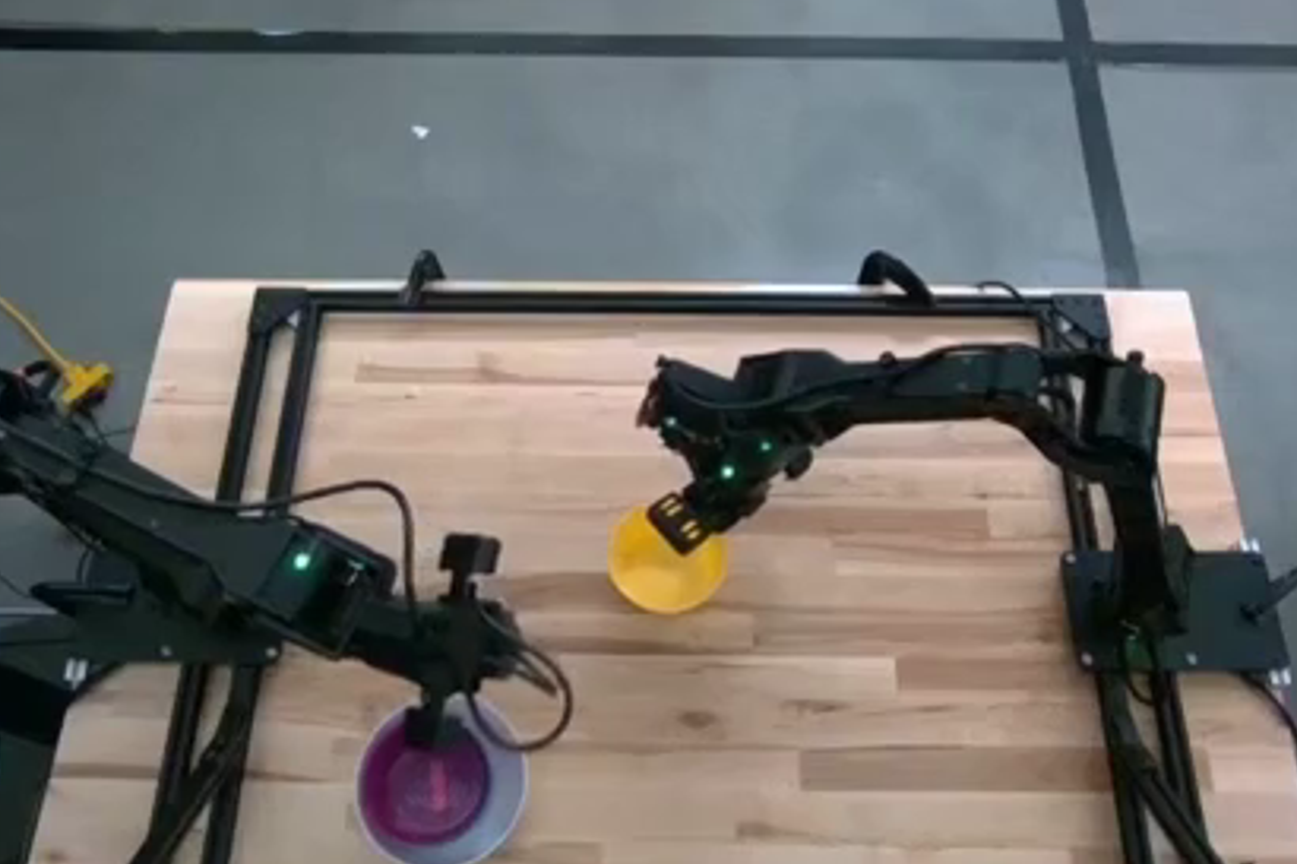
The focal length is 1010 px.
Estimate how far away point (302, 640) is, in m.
0.696
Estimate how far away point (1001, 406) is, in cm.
72.4
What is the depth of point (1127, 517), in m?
0.821
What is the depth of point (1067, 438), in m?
0.712
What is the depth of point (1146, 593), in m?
0.901
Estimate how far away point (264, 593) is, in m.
0.684
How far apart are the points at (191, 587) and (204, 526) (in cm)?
22.9
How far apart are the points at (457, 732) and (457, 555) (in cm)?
14.4
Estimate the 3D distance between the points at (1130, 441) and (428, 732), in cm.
57.5
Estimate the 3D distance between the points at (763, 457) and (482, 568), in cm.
26.6
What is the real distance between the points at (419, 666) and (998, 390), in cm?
45.0
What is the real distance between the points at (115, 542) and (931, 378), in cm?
66.5
